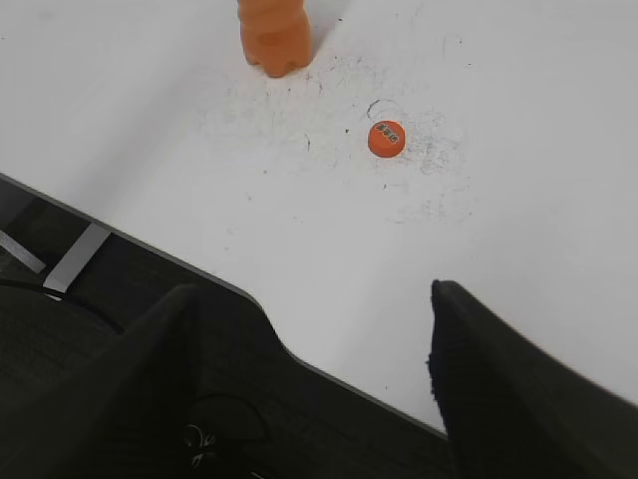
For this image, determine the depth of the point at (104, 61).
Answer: 0.463 m
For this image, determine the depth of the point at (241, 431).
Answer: 1.008 m
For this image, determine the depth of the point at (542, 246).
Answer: 0.349 m
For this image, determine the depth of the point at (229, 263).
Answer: 0.353 m
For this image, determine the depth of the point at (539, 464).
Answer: 0.066 m
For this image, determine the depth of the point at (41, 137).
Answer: 0.419 m
